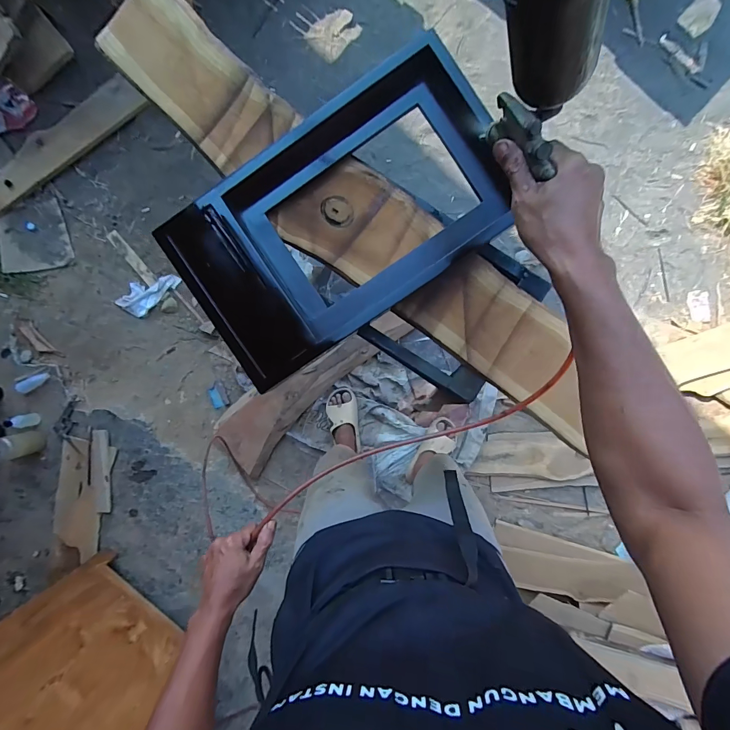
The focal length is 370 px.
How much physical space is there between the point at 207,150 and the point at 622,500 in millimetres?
726

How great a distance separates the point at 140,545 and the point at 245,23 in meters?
1.857

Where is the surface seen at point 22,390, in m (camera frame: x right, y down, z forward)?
(-1.100, 0.083, 1.182)

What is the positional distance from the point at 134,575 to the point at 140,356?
73.6 cm

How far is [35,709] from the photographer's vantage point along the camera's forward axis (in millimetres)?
818

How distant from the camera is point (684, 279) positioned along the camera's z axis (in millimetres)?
1299

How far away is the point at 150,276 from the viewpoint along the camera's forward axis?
1363mm

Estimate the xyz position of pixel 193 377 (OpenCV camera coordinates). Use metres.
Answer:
(-0.619, 0.045, 1.330)

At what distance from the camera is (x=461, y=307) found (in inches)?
23.62

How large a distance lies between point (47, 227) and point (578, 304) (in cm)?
167.1

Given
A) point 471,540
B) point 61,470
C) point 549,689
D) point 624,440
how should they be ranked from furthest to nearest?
point 61,470 > point 471,540 > point 624,440 > point 549,689

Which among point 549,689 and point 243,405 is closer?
point 549,689

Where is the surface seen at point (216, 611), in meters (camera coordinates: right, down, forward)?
(-0.201, 0.334, 0.499)

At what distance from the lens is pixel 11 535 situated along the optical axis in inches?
48.70

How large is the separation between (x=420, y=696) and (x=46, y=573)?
1581 mm

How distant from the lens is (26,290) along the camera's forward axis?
1.254 m

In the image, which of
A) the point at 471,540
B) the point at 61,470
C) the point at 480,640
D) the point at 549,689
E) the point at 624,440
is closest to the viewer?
the point at 549,689

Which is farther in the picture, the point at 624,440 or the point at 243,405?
the point at 243,405

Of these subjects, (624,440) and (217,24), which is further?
(217,24)

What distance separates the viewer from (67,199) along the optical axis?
4.255ft

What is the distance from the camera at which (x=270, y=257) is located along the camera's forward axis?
0.581 m

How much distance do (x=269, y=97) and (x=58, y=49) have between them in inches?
47.38

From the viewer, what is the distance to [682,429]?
1.009 ft
